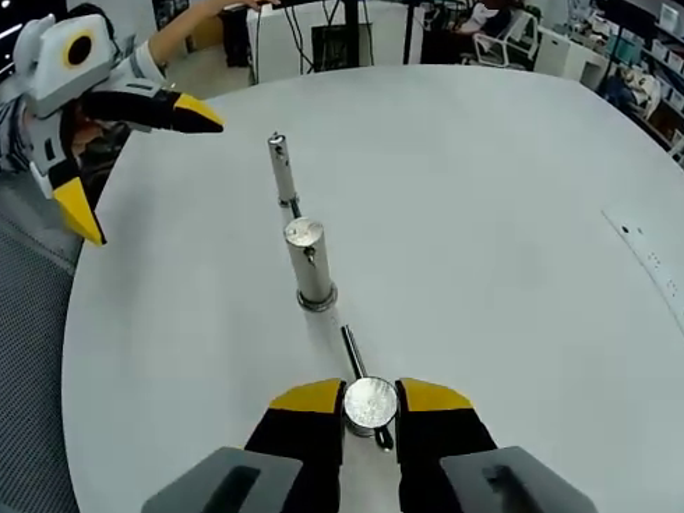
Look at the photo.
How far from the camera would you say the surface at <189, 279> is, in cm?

21

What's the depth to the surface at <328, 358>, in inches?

7

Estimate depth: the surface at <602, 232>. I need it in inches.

9

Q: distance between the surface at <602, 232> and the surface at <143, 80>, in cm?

46

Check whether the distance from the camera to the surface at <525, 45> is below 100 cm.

no

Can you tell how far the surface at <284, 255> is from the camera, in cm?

22

